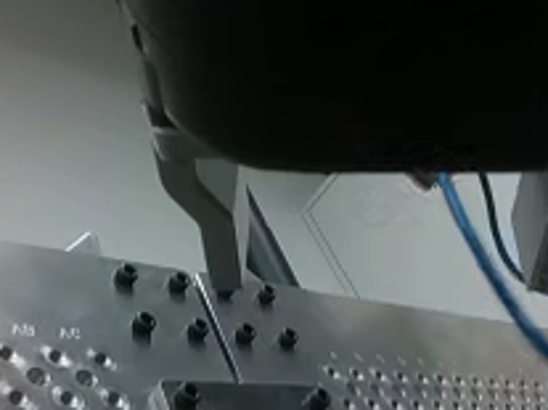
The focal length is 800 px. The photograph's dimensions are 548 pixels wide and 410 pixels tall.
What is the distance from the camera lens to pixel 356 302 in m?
0.499

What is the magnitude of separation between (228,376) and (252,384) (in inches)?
0.47

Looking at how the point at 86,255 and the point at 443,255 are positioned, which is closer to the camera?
the point at 86,255

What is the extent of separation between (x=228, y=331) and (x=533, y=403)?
10.31 inches

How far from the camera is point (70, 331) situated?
0.336 meters

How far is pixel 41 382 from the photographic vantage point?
1.018 feet

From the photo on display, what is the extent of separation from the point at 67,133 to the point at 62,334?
1.500m

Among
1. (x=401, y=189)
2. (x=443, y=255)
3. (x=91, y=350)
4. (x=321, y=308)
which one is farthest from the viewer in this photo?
(x=401, y=189)

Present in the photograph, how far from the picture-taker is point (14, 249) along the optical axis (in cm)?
35.3

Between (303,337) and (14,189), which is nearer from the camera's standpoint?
(303,337)

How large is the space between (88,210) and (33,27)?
0.635 m

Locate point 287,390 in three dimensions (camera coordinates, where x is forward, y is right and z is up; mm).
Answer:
(385, 6, -89)

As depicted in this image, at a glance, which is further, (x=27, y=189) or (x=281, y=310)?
(x=27, y=189)

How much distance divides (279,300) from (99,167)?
136.6 centimetres

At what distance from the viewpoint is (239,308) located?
0.421 m

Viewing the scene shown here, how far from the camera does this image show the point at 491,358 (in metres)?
0.558

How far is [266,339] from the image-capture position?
414mm

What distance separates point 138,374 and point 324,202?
5.618ft

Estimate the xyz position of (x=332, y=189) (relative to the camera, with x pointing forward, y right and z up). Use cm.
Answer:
(202.8, 14.7, 4.0)

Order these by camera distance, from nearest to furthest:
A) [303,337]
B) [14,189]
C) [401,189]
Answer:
[303,337]
[14,189]
[401,189]

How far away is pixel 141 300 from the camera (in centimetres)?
37.9

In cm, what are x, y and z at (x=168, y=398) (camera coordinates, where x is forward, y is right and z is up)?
(33.2, -4.3, -8.0)

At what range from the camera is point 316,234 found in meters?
2.036
